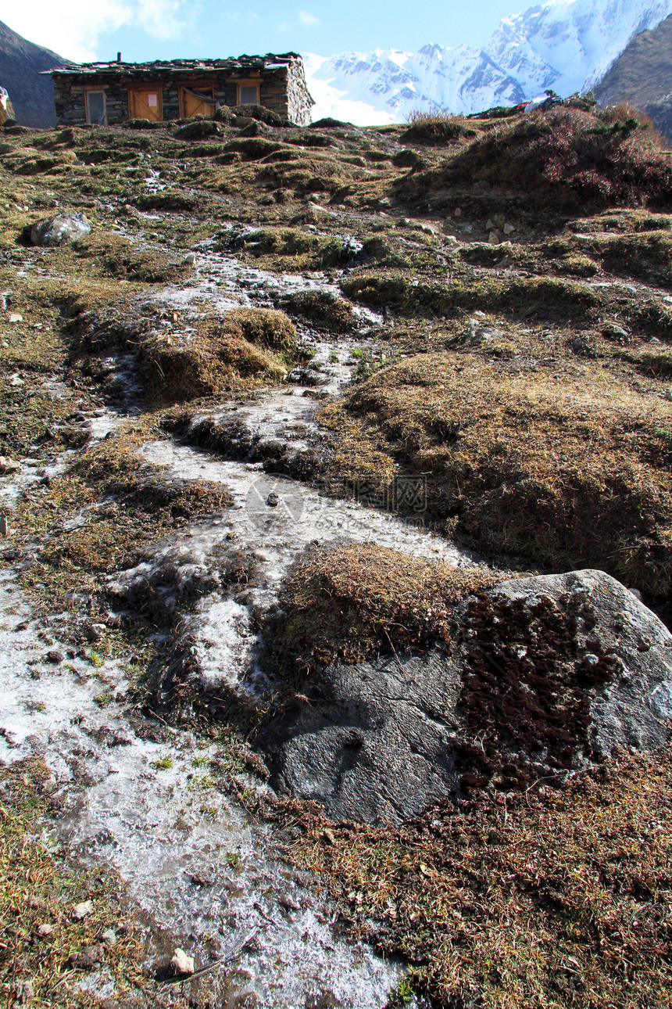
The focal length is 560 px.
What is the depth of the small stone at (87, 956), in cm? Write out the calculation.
Edge pixels: (69, 964), (102, 948)
Physical span ≈ 15.8 cm
Span in pixels = √((102 - 69)² + (964 - 948)²) = 37 px
Distance from the camera = focal length × physical span / span in pixels = 560 × 15.8 / 37 = 239.1 cm
